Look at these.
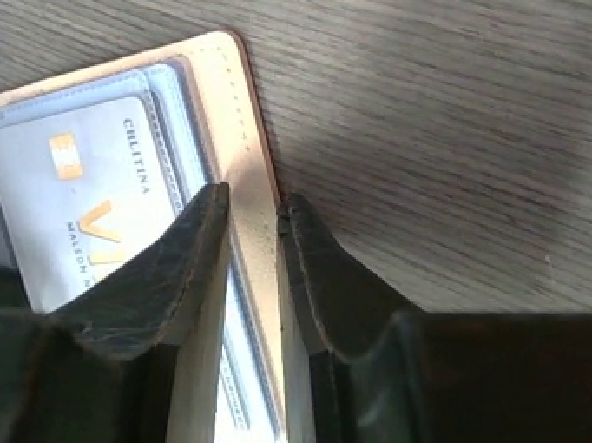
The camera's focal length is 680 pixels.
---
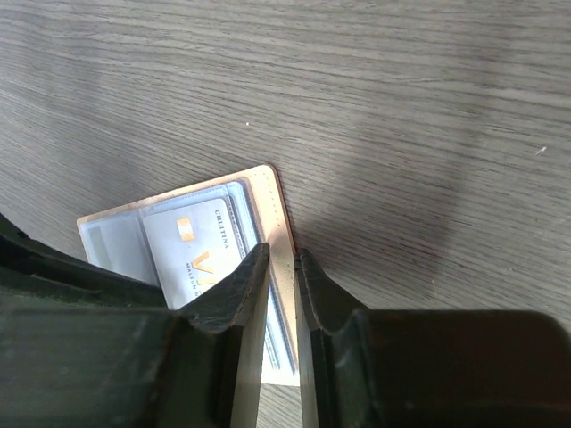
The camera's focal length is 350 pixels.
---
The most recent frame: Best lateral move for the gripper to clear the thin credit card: right.
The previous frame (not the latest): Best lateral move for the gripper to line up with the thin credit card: left.
